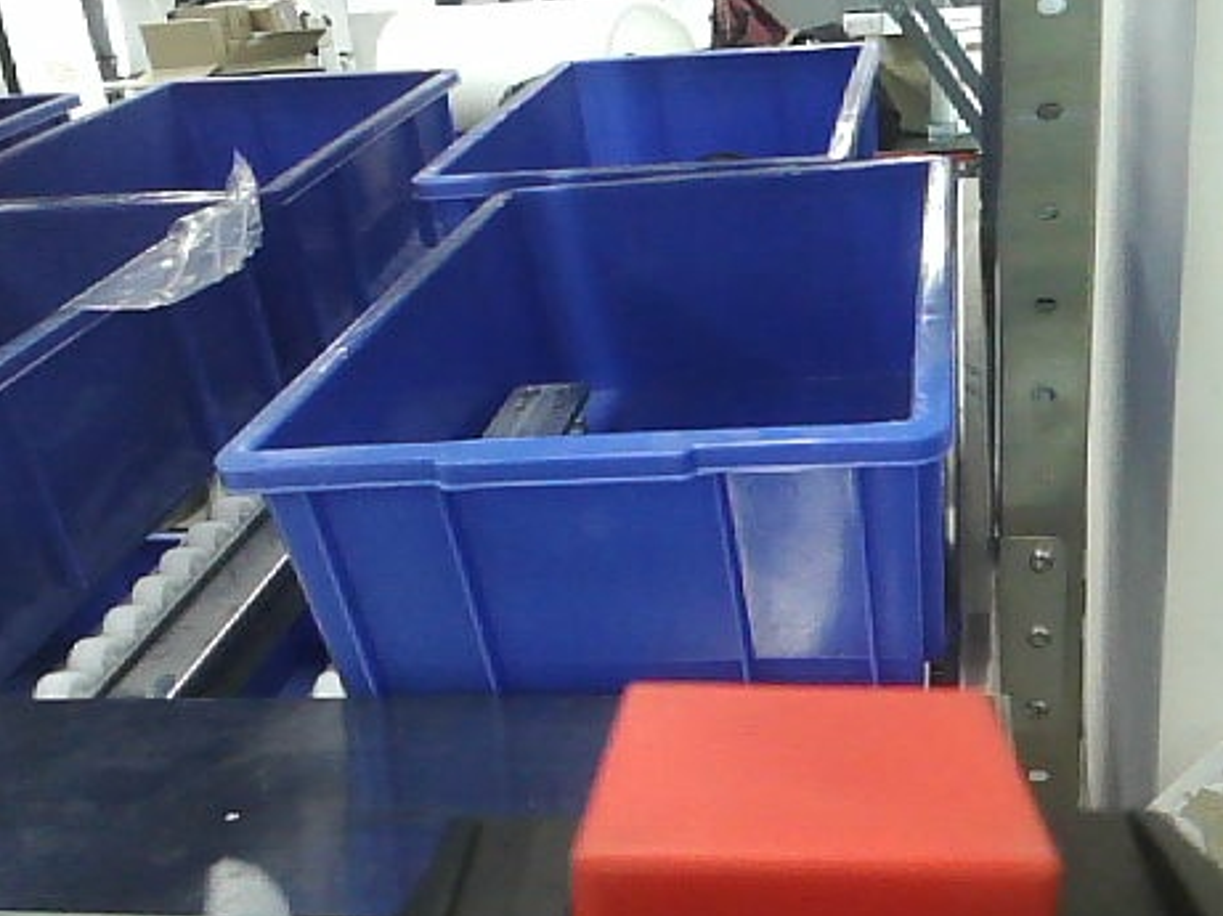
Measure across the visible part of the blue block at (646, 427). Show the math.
Actual size ≈ 34.6 cm
Endpoints: (236, 438), (952, 419)
Size in pixels = √((952 − 236)² + (438 − 419)²) = 716 px
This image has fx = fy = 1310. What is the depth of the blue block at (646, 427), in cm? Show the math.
Distance = focal length × actual size / size in pixels = 1310 × 34.6 / 716 = 63.3 cm
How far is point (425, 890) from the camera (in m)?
0.096
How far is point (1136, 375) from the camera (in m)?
0.865
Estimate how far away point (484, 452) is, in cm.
60.4
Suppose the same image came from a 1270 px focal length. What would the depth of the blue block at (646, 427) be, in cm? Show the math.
Distance = focal length × actual size / size in pixels = 1270 × 34.6 / 716 = 61.4 cm
